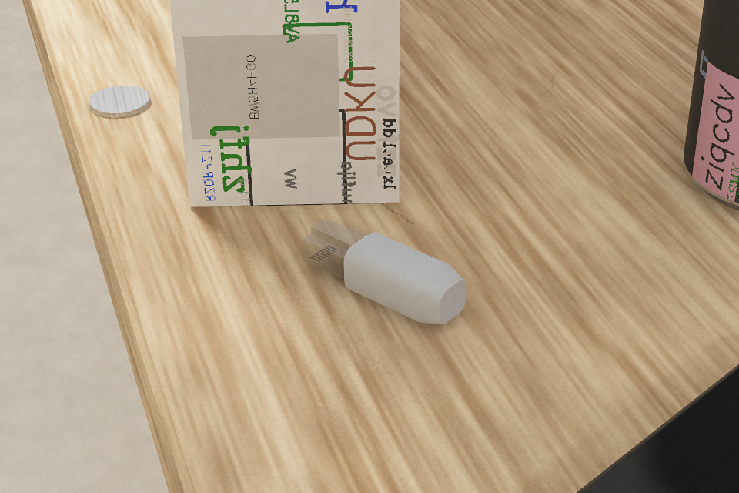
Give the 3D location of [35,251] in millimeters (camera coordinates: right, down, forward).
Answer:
(-459, 7, 1853)

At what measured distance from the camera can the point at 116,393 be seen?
5.227 feet

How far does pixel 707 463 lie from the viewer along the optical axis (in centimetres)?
28.1

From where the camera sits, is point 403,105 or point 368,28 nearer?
point 368,28

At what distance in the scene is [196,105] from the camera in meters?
0.367

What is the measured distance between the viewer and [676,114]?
43.0 centimetres

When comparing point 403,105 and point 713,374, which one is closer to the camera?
point 713,374

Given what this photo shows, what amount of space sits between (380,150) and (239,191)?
4.2 cm

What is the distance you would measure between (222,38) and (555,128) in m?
0.119

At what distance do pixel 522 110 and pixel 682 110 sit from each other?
0.168 feet

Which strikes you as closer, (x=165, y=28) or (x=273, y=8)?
(x=273, y=8)

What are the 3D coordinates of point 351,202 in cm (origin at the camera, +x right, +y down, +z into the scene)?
(-0.5, -1.3, 38.4)

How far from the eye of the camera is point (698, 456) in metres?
0.283

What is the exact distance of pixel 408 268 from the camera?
0.334m

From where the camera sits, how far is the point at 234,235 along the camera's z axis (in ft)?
1.222

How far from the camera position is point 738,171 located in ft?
1.214

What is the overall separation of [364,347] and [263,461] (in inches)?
1.82
